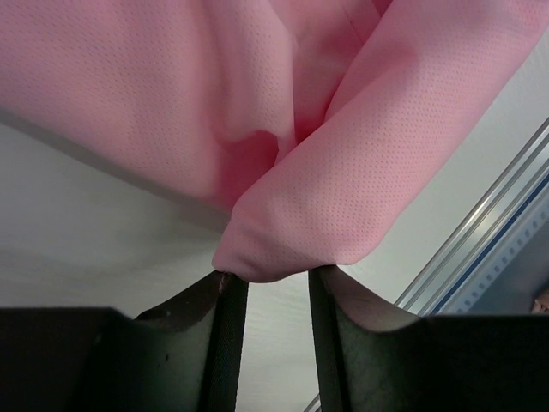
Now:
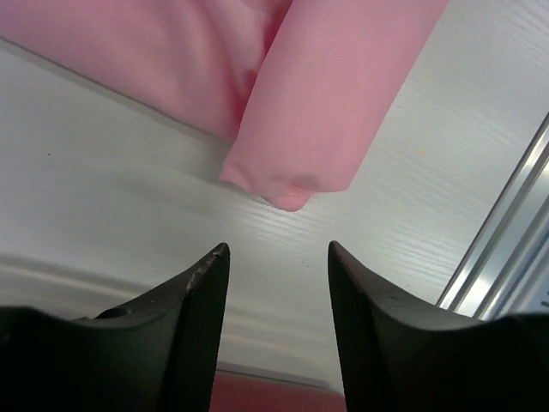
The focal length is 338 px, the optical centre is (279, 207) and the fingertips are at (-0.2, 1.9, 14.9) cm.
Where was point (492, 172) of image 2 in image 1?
[434, 235]
